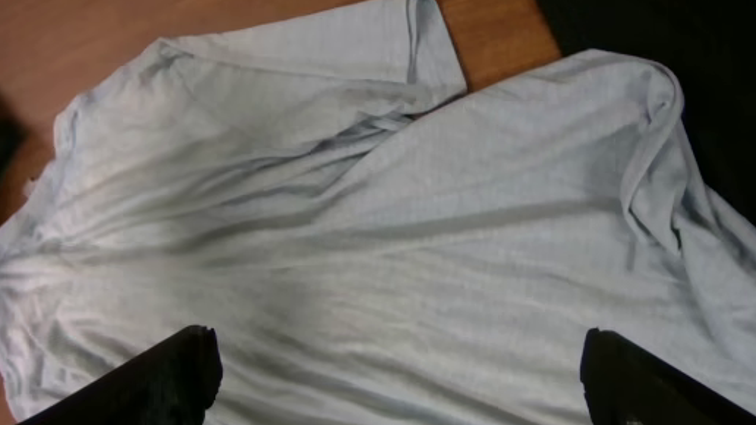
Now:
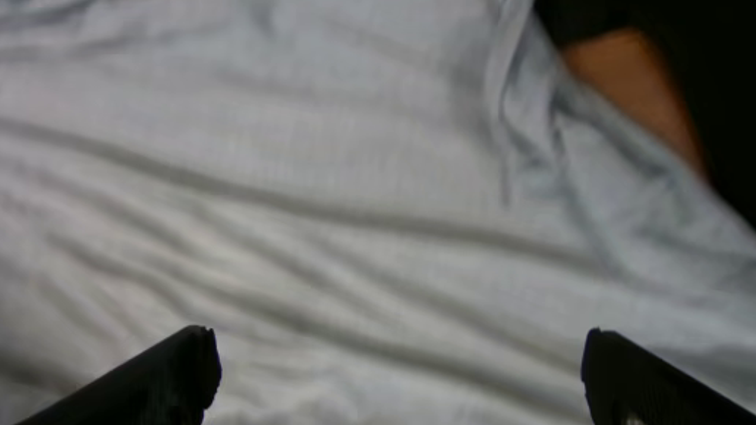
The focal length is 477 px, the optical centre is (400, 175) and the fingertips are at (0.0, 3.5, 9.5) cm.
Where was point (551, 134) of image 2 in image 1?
[672, 231]
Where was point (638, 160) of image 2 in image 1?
[753, 265]
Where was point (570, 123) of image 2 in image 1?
[691, 228]
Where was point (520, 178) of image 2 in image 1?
[642, 253]
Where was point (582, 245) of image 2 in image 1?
[688, 320]
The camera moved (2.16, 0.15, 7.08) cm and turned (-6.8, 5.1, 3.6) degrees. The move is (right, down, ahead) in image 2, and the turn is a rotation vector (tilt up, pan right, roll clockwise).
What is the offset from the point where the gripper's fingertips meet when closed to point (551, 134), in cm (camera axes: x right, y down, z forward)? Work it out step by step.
Match in image 1: (672, 231)
Lens distortion: too large to triangulate
Estimated depth ≈ 25.3 cm
Right of the camera = (x - centre x) · depth / focal length = (551 - 400) · 25.3 / 477 = 8.0 cm
Down from the camera = (y - centre y) · depth / focal length = (134 - 175) · 25.3 / 477 = -2.2 cm
From the fingertips = (right, down, depth) - fingertips = (8.0, -2.2, 25.3) - (0.0, 3.5, 9.5) = (8.0, -5.7, 15.8) cm
Between the fingers? no
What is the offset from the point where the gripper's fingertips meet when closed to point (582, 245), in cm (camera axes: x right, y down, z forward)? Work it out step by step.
Match in image 1: (688, 320)
Lens distortion: too large to triangulate
Estimated depth ≈ 25.5 cm
Right of the camera = (x - centre x) · depth / focal length = (582 - 400) · 25.5 / 477 = 9.7 cm
Down from the camera = (y - centre y) · depth / focal length = (245 - 175) · 25.5 / 477 = 3.7 cm
From the fingertips = (right, down, depth) - fingertips = (9.7, 3.7, 25.5) - (0.0, 3.5, 9.5) = (9.7, 0.2, 16.0) cm
Between the fingers? no
